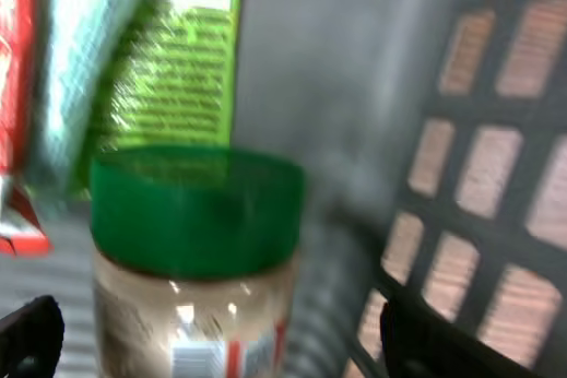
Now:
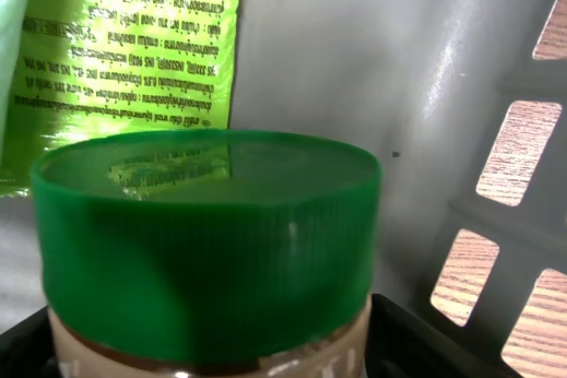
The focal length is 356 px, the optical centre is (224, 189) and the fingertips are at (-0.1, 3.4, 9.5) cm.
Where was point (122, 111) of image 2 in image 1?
[155, 134]
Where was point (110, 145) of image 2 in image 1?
[144, 153]
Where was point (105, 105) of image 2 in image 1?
[143, 131]
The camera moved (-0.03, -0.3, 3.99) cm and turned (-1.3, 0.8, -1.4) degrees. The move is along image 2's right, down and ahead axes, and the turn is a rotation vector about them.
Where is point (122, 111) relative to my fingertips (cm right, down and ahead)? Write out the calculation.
In image 1: (155, 134)
Lens distortion: small
With the camera's turn undone = (155, 134) rotated by (1.3, -0.8, 1.4) degrees = (151, 124)
Parallax in x = 151 - 122 = 29 px
Pixels from centre = 151 - 224 = -73 px
Depth = (focal length * move right - pixels from centre * move ahead) / parallax = (356 * (-0.03) - (-73) * 3.99) / 29 = (-10.68 - (-291.27)) / 29 = 280.59 / 29 = 9.7 cm
Right of the camera = (x - centre x) * depth / focal length = (122 - 224) * 9.7 / 356 = -2.8 cm
Down from the camera = (y - centre y) * depth / focal length = (111 - 189) * 9.7 / 356 = -2.1 cm
Offset = (right, down, depth) - fingertips = (-2.8, -2.1, 9.7) - (-0.1, 3.4, 9.5) = (-2.7, -5.5, 0.2) cm
Would closing now pinch that exact spot? no
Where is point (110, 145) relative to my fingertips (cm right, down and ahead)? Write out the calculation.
In image 1: (144, 153)
Lens distortion: small
With the camera's turn undone = (144, 153) rotated by (1.3, -0.8, 1.4) degrees = (140, 143)
Parallax in x = 140 - 110 = 30 px
Pixels from centre = 140 - 224 = -84 px
Depth = (focal length * move right - pixels from centre * move ahead) / parallax = (356 * (-0.03) - (-84) * 3.99) / 30 = (-10.68 - (-335.16)) / 30 = 324.48 / 30 = 10.8 cm
Right of the camera = (x - centre x) * depth / focal length = (110 - 224) * 10.8 / 356 = -3.5 cm
Down from the camera = (y - centre y) * depth / focal length = (145 - 189) * 10.8 / 356 = -1.3 cm
Offset = (right, down, depth) - fingertips = (-3.5, -1.3, 10.8) - (-0.1, 3.4, 9.5) = (-3.4, -4.7, 1.3) cm
Would closing now pinch that exact spot? no
